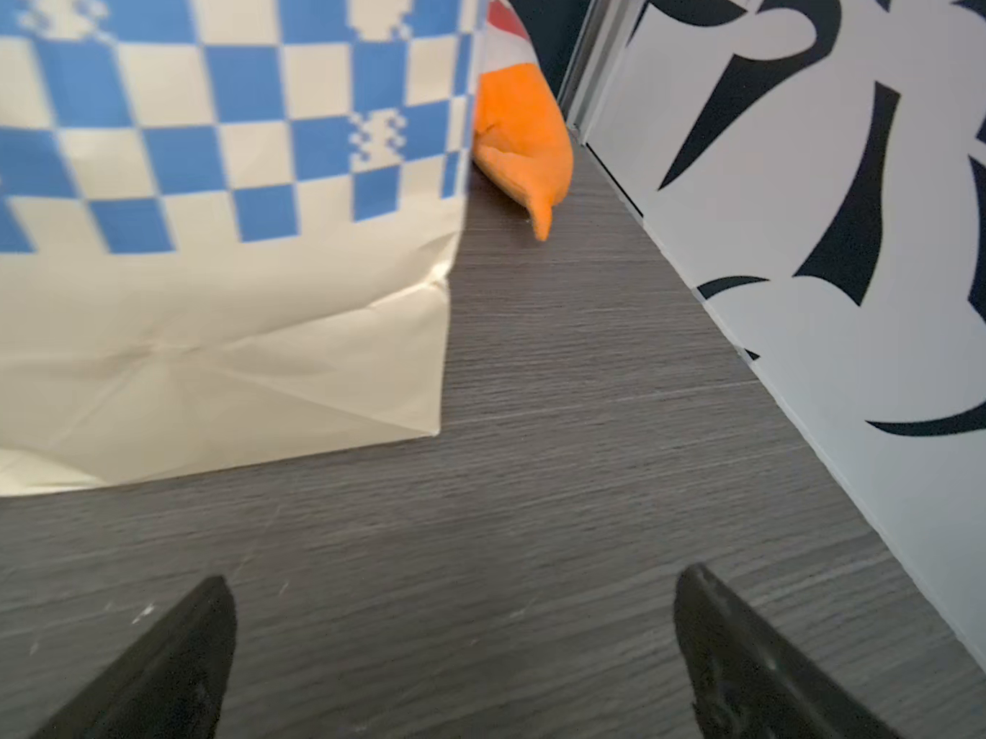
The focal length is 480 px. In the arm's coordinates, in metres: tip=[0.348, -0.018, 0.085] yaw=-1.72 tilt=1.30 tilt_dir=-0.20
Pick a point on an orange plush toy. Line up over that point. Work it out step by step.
Orange plush toy: pixel (526, 137)
Going straight down, the gripper lands at: (417, 686)
Error right in the picture ≈ 0.045 m
Error up in the picture ≈ 0.266 m
Picture right, in the arm's axes = (cos(yaw), sin(yaw)) = (cos(-1.72), sin(-1.72)) = (-0.149, -0.989)
Picture up, in the arm's axes = (-sin(yaw), cos(yaw)) = (0.989, -0.149)
Move = error right · picture right + error up · picture up = 0.045 · (-0.149, -0.989) + 0.266 · (0.989, -0.149) = (0.256, -0.084) m
Target = tip + move = (0.348, -0.018) + (0.256, -0.084) = (0.604, -0.102) m
Distance to move = √(0.256² + (-0.084)²) = 0.269 m
Already lined up (within 0.02 m)? 0.269 ≥ 0.02, so no
